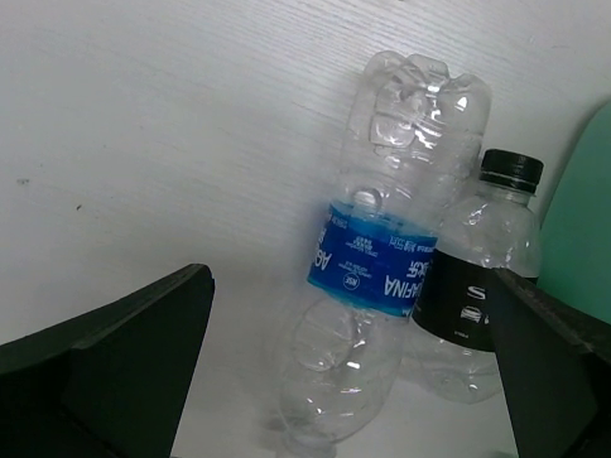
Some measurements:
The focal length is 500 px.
<question>from the fingertips, is the black-labelled bottle at pixel (x=490, y=230) under 9 cm away
Answer yes or no.</question>
<answer>No</answer>
